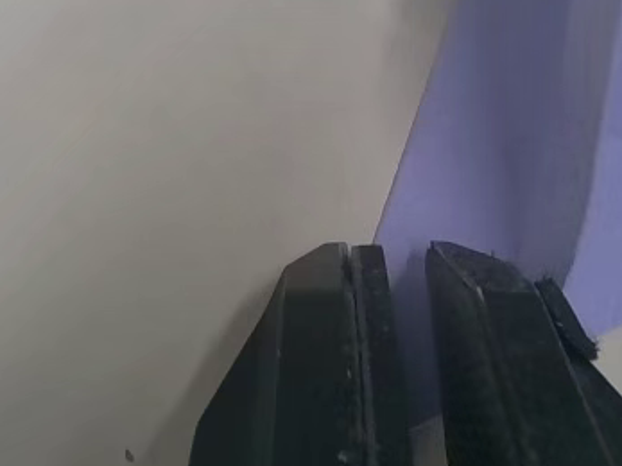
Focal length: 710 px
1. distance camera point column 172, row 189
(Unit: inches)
4.2 in.
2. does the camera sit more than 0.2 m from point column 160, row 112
No.
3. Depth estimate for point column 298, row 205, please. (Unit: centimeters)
10.9 cm.
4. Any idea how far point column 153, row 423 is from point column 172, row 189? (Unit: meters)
0.035 m.
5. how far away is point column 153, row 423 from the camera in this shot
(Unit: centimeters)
9.2 cm.
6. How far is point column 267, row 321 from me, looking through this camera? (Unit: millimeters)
74 mm.
